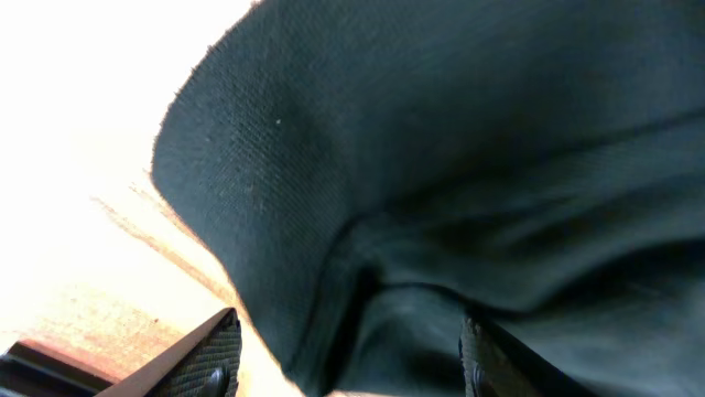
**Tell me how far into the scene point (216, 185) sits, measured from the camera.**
10.1 cm.

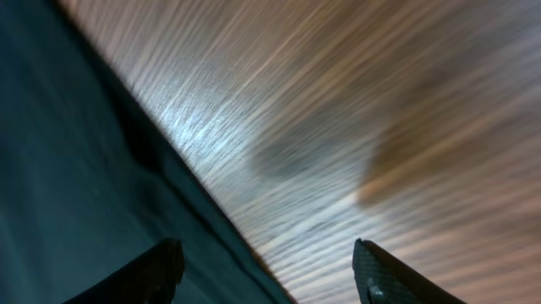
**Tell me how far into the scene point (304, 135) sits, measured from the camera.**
9.7 cm.

